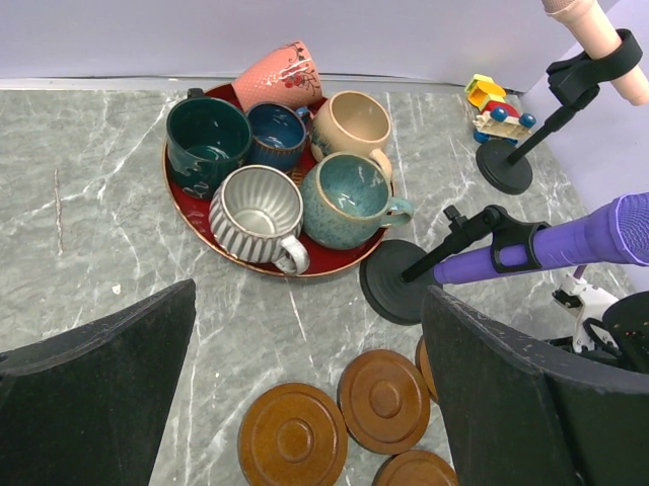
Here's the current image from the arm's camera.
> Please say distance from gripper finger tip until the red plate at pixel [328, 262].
33.6 cm
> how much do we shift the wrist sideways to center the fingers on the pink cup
Left: 4.7 cm
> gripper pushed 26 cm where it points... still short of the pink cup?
Yes
